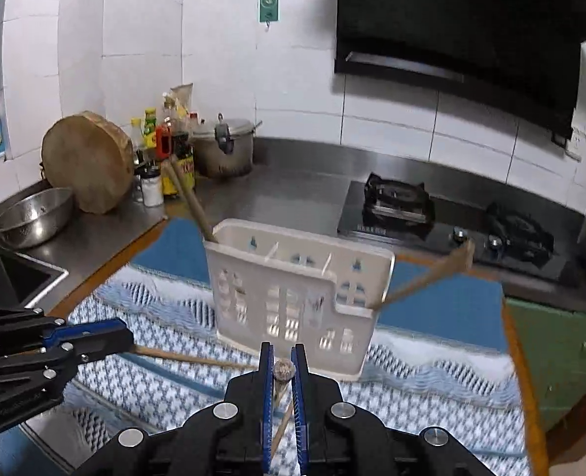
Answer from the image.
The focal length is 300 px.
**Question:** Compute the depth of the surface at (459, 208) in camera coordinates. Answer in centimeters.
**Answer:** 93.6

**Question:** Compute the depth of the surface at (67, 409) in camera coordinates. Answer in centimeters.
**Answer:** 24.3

**Question:** Compute the depth of the surface at (531, 207) in camera coordinates. Answer in centimeters.
**Answer:** 90.7

**Question:** Compute the depth of the surface at (135, 177) in camera coordinates. Answer in centimeters.
**Answer:** 80.2

**Question:** Compute the depth of the surface at (243, 450) in camera coordinates. Answer in centimeters.
**Answer:** 6.3

**Question:** Compute the depth of the surface at (149, 379) in camera coordinates. Answer in centimeters.
**Answer:** 30.4

